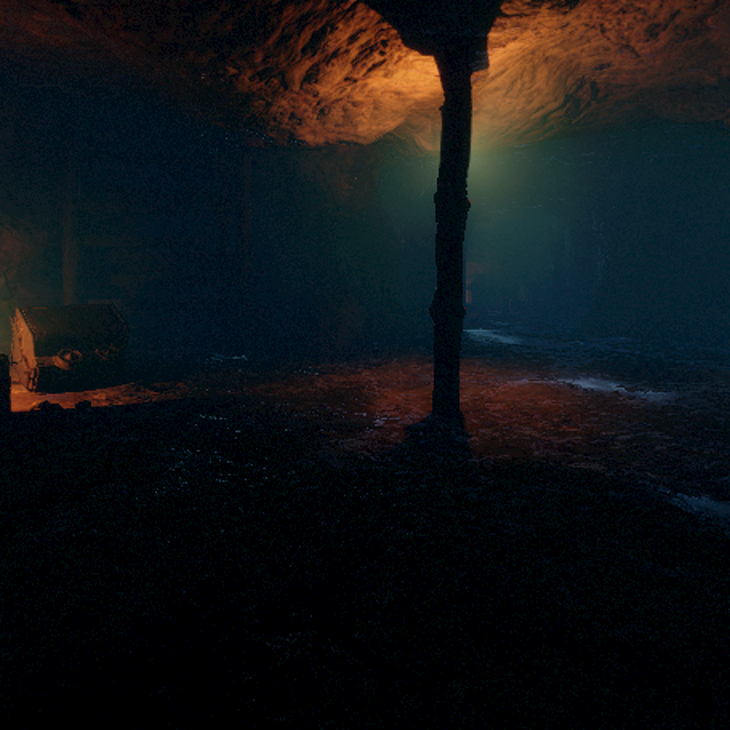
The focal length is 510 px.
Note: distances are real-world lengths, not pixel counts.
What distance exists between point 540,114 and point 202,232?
25.7 feet

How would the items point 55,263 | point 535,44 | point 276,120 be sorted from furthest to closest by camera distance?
point 55,263 > point 276,120 > point 535,44

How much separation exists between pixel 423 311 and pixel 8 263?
461 inches

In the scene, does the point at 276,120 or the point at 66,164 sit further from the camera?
the point at 66,164

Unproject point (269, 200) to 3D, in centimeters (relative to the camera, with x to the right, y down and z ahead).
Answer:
(-241, -413, 1239)

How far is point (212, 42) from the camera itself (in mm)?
5461

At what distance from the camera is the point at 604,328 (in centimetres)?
1647

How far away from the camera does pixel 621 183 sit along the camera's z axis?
15.4 metres

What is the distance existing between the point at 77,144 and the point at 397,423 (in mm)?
8540

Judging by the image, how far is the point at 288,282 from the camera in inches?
493

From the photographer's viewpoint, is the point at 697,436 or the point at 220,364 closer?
the point at 697,436

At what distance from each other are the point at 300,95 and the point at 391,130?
11.7 ft

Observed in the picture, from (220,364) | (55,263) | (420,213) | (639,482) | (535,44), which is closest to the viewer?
(639,482)

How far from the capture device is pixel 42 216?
10.0m

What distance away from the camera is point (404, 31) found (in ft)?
20.3

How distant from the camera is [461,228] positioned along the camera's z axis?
21.4ft

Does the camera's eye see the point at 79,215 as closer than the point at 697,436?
No

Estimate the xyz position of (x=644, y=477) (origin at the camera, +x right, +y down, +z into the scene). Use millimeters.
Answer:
(2480, 986, 4910)

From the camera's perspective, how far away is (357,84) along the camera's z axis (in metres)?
7.46

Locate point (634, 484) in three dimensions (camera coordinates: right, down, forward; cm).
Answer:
(230, 100, 471)

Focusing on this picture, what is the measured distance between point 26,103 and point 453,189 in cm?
819

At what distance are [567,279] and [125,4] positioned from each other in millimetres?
20905

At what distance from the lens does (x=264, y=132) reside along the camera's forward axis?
8.64 m
